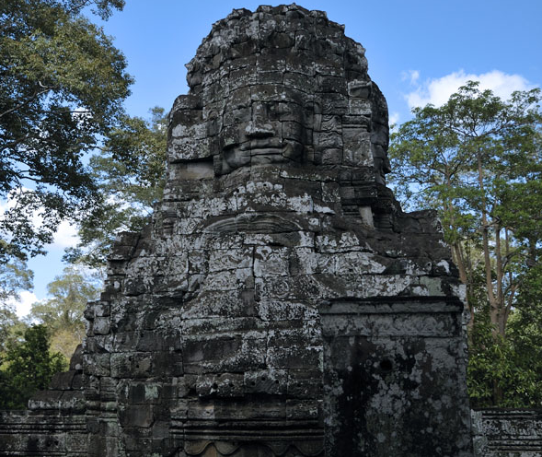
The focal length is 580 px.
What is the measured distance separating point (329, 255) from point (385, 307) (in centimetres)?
184

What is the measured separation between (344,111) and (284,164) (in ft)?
3.24

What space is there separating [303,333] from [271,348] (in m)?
0.28

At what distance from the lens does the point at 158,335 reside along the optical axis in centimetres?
516

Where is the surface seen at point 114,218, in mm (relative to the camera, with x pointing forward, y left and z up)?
(17283, 4777, 305)

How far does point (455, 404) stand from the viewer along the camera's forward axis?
283cm

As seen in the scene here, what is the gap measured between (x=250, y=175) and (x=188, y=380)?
2.03 m

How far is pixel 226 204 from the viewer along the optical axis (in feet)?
17.5

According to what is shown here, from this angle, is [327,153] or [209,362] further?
[327,153]

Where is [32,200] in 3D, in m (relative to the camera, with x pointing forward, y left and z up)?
(14.76, 6.29, 0.76)

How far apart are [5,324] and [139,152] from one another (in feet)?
36.5

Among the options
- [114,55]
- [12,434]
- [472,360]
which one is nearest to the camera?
[12,434]

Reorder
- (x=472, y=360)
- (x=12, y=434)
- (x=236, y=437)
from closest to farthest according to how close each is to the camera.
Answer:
(x=236, y=437), (x=12, y=434), (x=472, y=360)

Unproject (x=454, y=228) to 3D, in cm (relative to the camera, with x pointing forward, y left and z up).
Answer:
(1439, -434, -2)

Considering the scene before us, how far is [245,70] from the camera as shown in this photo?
6034 millimetres

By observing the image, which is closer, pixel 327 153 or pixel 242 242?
pixel 242 242

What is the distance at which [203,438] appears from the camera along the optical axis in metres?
4.27

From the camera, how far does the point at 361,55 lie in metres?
6.85

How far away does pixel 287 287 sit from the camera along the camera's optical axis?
4659mm

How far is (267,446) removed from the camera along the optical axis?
4205 mm

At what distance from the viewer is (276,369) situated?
4354 millimetres

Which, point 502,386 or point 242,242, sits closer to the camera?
point 242,242

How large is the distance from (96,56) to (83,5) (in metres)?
1.94
